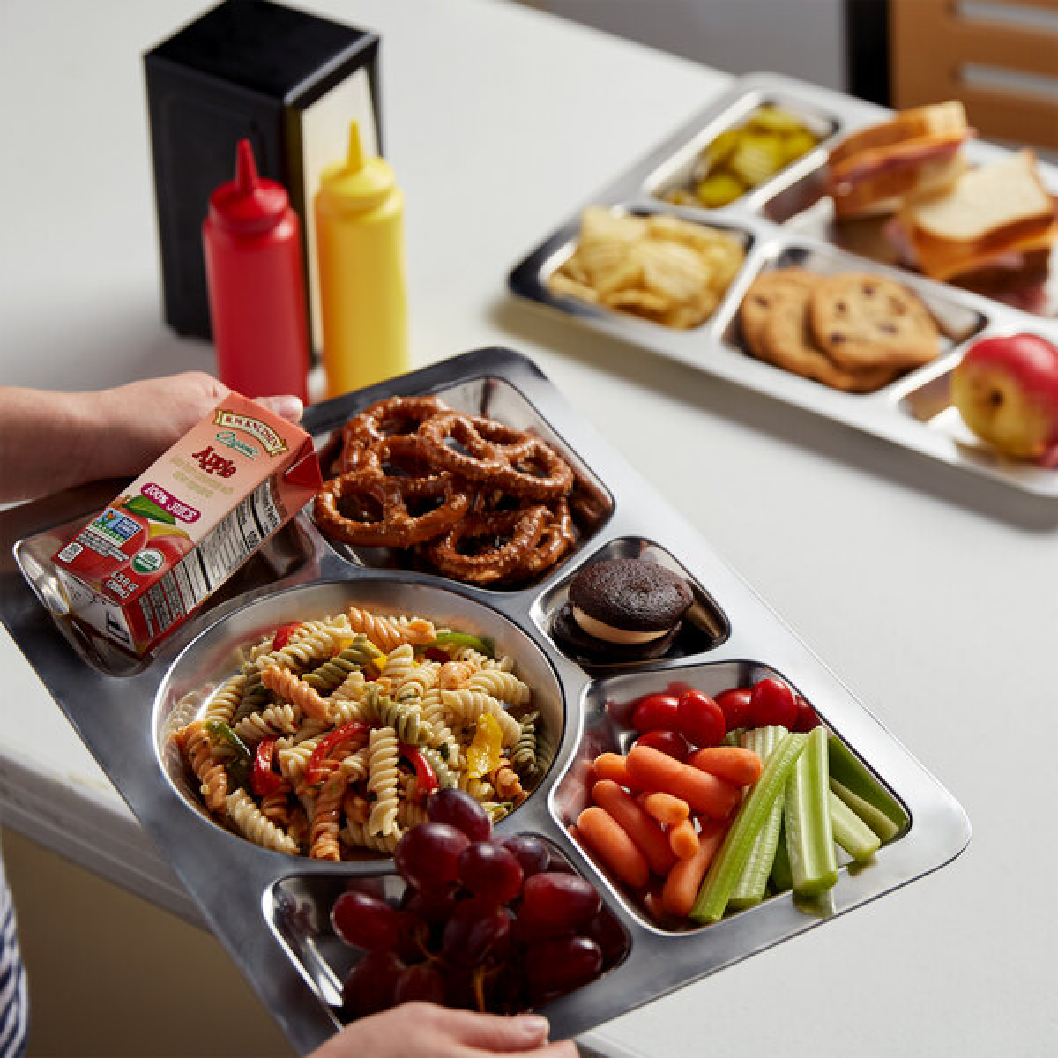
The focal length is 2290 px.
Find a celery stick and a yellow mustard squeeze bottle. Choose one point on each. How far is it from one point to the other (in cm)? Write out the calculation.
Celery stick: pixel (745, 831), depth ≈ 90.7 cm
Yellow mustard squeeze bottle: pixel (360, 270), depth ≈ 110.7 cm
Difference across the image ≈ 29.6 cm
Depth difference = 110.7 − 90.7 = 20.0 cm
Straight-line distance = √(difference across the image² + depth difference²) = √(29.6² + 20.0²) = 35.7 cm
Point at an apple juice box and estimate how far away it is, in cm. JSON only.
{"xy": [187, 524], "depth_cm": 95.9}
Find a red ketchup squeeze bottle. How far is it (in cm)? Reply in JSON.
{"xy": [256, 284], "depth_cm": 109.2}
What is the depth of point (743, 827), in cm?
90.8
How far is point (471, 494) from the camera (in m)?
1.039
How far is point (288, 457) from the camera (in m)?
0.981
